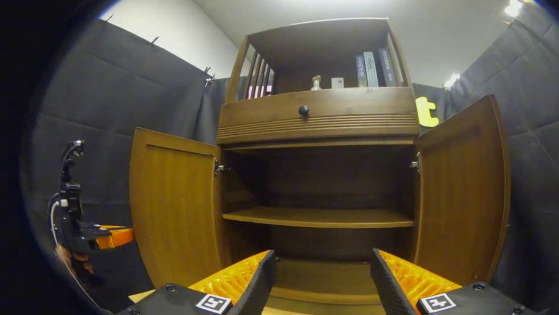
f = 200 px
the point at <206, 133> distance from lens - 50 inches
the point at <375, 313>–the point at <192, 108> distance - 61 inches
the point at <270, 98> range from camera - 21 inches
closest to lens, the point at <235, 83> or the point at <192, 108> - the point at <235, 83>
